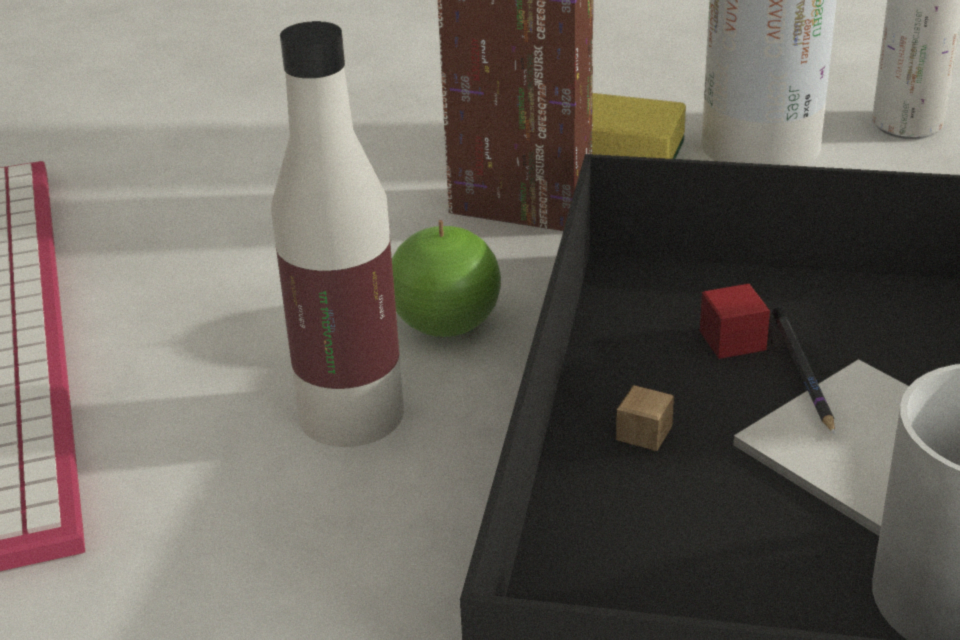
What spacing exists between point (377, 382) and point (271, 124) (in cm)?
42.0

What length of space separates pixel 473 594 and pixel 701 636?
3.70 inches

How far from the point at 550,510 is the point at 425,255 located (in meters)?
0.185

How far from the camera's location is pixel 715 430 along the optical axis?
2.601ft

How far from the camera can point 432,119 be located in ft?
3.728

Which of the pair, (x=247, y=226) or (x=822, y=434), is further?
(x=247, y=226)

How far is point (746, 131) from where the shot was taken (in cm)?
103.0

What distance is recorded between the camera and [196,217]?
3.341 ft

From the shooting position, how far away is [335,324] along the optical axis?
751mm

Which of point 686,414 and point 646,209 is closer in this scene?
point 686,414

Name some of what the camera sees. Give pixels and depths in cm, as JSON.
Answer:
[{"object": "cube", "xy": [644, 418], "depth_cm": 77.0}, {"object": "block", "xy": [734, 321], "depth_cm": 83.5}]

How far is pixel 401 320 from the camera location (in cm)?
90.0

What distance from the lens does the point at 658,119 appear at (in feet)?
3.448

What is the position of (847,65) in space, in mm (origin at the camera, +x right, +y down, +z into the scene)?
(305, -211, 1194)

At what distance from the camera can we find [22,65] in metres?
1.254

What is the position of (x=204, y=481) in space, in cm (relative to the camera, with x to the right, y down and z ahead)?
(-14.9, 8.7, 77.6)

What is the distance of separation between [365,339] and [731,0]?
397 millimetres
